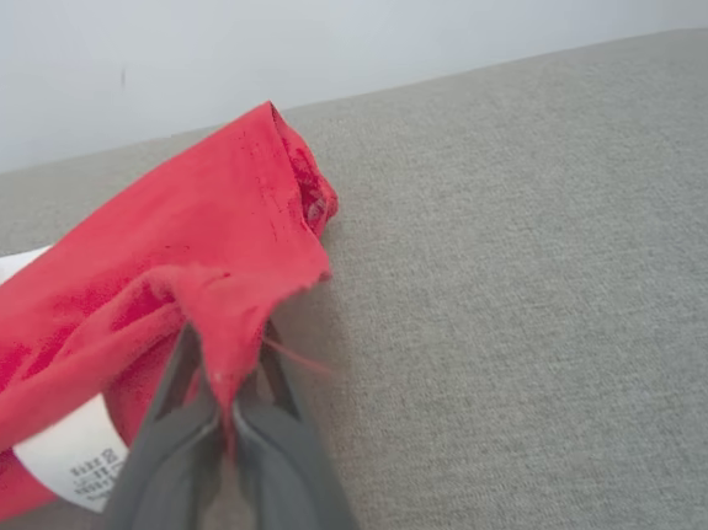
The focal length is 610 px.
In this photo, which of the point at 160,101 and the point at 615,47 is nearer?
the point at 615,47

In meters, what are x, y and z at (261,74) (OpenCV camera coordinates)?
(-0.086, -0.179, 0.573)

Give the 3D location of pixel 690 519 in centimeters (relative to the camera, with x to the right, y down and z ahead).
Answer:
(9.6, 7.3, 18.2)

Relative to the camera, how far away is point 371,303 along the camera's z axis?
25.2 centimetres

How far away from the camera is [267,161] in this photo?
0.921ft

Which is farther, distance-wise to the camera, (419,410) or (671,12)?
(671,12)

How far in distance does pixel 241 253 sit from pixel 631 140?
211 millimetres

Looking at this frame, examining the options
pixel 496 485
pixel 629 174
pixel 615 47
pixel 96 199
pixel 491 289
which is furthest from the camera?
pixel 615 47

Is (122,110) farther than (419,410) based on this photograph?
Yes

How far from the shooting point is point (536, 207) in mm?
291

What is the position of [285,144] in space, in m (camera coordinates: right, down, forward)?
(-0.033, -0.058, 0.294)

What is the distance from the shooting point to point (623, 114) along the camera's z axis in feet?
1.153

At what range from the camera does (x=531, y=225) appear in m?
0.282

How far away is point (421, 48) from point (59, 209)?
37.0 cm

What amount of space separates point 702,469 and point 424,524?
0.085 metres

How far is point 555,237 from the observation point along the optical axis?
274 mm

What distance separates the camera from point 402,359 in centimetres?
22.9

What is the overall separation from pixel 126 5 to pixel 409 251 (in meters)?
0.400

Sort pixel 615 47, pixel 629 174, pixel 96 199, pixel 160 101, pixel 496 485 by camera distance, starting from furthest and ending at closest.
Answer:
pixel 160 101
pixel 615 47
pixel 96 199
pixel 629 174
pixel 496 485

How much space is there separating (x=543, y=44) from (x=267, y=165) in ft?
1.327

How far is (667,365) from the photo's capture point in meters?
0.221

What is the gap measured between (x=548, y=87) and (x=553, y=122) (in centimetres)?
4.6

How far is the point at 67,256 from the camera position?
0.800ft
